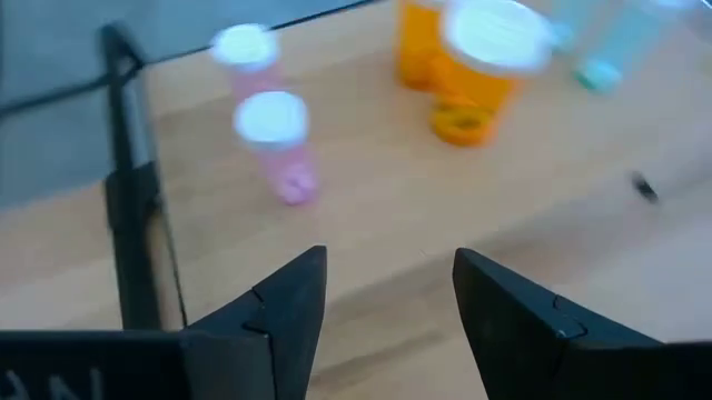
<question>Within 30 mm, is the end effector aimed at the pink bottle at pixel (270, 121)?
A) Yes
B) No</question>
<answer>B</answer>
<question>How should the TCP move, along its own three axes, to reach the yellowish bottle at pixel (418, 35)?
A) left 27 mm, then up 79 mm, then forward 154 mm
B) right 27 mm, then down 79 mm, then forward 154 mm
C) right 27 mm, then up 79 mm, then forward 154 mm
D) left 27 mm, then down 79 mm, then forward 154 mm</question>
<answer>C</answer>
<question>How deep is the pink bottle at pixel (270, 121) relative to the fingertips, in the gripper's pointing direction?
A) 57 mm
B) 27 mm
C) 13 mm</question>
<answer>A</answer>
